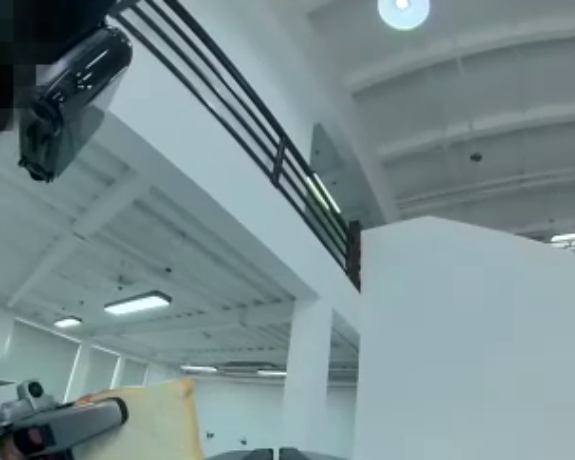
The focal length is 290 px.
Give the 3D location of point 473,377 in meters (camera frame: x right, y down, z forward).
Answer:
(1.581, 1.124, 1.951)

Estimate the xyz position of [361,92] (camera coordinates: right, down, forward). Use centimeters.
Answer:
(123.9, -236.5, 488.1)

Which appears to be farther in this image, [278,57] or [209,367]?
[209,367]

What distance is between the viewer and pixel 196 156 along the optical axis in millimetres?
1436

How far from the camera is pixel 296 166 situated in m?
2.770

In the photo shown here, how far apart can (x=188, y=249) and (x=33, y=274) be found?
236.6 cm

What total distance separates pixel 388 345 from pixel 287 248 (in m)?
1.451

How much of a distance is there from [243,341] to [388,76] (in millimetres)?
4827

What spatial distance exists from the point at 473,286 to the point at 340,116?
275.3 centimetres

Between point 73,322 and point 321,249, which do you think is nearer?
point 321,249

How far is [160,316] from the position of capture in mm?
3707

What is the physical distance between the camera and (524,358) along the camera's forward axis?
181.5 centimetres

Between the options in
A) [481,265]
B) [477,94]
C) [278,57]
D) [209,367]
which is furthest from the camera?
[209,367]

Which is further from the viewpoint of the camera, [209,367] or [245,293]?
[209,367]

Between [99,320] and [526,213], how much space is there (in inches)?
358.23

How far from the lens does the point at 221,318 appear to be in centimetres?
314.3

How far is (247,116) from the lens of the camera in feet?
7.698

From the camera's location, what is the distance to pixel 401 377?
2.249 metres

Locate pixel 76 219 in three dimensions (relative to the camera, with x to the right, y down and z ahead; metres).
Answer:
(-1.651, -0.165, 2.006)

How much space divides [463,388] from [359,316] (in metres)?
1.212

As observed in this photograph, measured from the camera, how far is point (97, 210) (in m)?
1.831

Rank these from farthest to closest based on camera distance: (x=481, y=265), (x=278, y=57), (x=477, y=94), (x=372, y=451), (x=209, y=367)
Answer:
(x=209, y=367)
(x=477, y=94)
(x=278, y=57)
(x=481, y=265)
(x=372, y=451)

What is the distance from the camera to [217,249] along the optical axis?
87.63 inches
